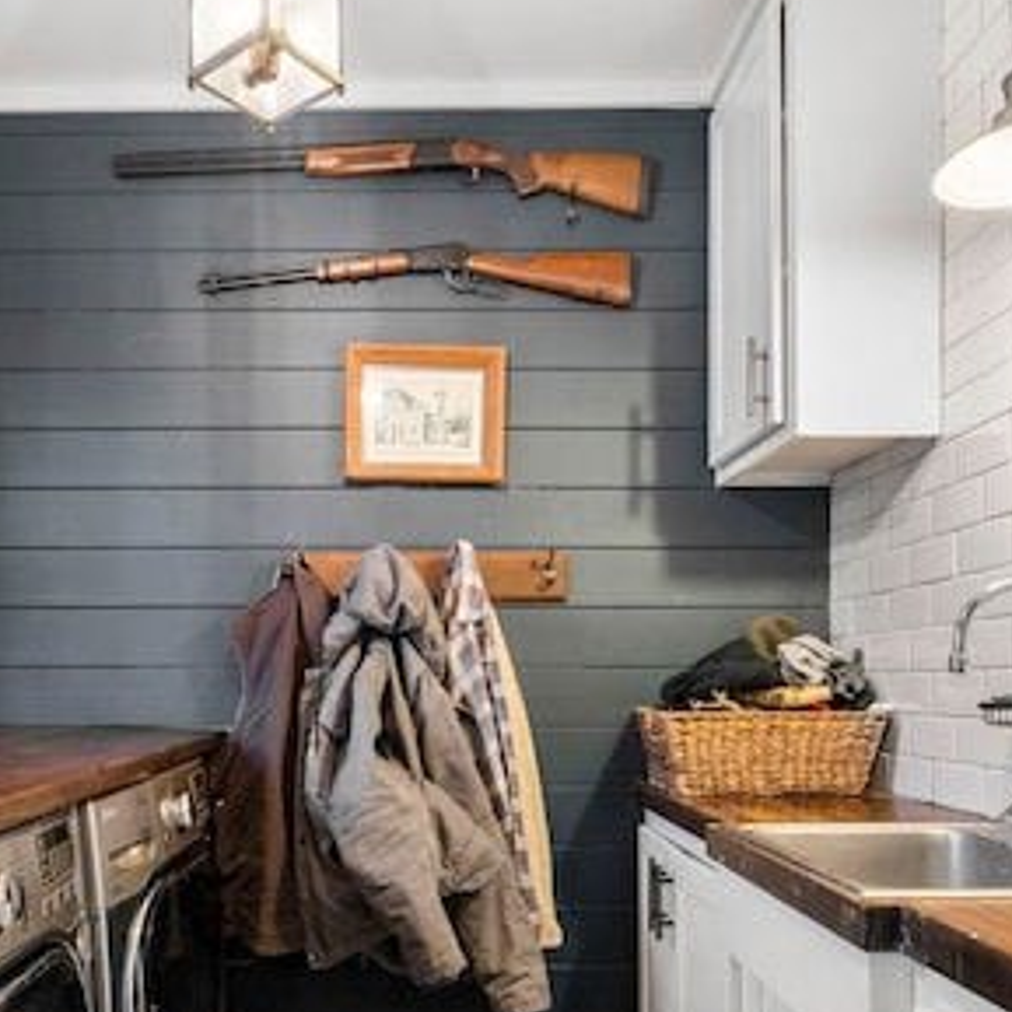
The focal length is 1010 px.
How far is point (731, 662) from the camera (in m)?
1.971
